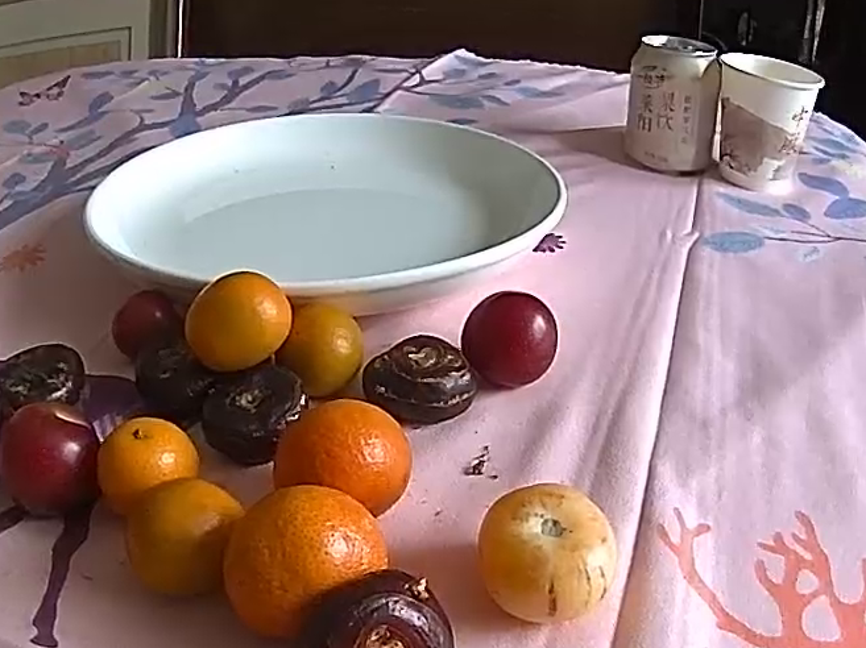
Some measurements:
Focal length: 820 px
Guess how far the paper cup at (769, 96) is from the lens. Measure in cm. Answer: That's 45.0 centimetres.
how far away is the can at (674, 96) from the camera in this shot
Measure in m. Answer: The camera is 0.490 metres from the can at (674, 96).
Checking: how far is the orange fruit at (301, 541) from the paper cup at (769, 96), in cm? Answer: Estimated: 43.3 centimetres.
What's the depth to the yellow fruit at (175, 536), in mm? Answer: Estimated at 235 millimetres.
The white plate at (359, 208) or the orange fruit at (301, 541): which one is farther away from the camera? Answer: It's the white plate.
